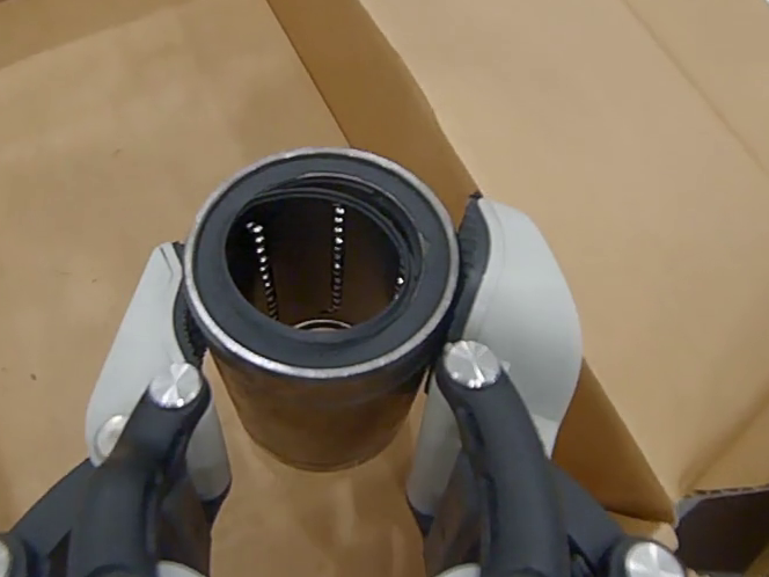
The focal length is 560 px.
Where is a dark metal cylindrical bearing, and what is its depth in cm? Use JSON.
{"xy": [302, 290], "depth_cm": 14.1}
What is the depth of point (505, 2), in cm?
22.9
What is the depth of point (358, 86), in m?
0.213
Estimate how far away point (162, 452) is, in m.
0.079
